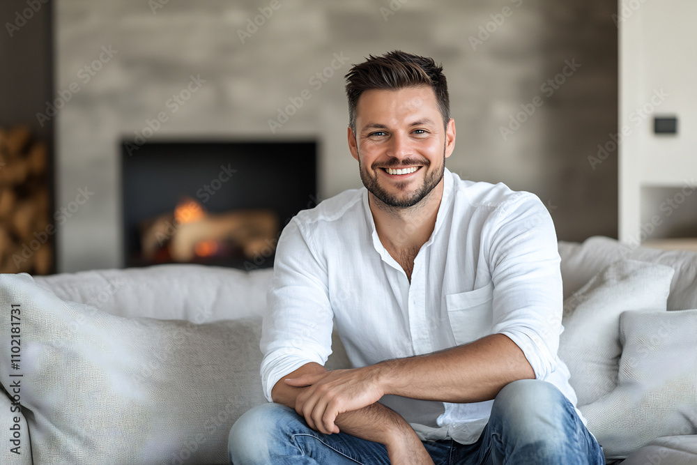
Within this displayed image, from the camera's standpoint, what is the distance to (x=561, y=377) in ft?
4.34

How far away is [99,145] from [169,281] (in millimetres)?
2582

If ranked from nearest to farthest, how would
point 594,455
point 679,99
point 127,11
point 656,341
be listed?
point 594,455
point 656,341
point 679,99
point 127,11

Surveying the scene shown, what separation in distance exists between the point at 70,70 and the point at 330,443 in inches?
139

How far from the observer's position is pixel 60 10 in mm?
3896

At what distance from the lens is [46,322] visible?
49.3 inches

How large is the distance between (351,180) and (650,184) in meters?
1.77

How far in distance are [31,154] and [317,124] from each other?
1783mm

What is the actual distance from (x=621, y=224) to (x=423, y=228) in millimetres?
2131

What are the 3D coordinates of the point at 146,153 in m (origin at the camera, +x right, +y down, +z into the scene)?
(-1.33, -0.52, 4.06)

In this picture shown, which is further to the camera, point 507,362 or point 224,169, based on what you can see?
point 224,169

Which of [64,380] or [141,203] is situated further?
[141,203]

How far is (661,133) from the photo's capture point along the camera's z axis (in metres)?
3.06

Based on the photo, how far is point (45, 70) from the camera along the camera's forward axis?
391 centimetres

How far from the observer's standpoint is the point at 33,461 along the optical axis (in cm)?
125

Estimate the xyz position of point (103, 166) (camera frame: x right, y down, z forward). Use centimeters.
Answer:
(-157, -43, 397)

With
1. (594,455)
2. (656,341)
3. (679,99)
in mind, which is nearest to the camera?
(594,455)

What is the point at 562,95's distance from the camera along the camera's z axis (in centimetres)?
409

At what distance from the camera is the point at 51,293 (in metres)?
1.30

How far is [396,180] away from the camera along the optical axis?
137cm

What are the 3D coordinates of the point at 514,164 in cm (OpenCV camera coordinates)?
(110, -45, 409)

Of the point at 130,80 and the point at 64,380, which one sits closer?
the point at 64,380

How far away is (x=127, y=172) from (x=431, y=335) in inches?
126
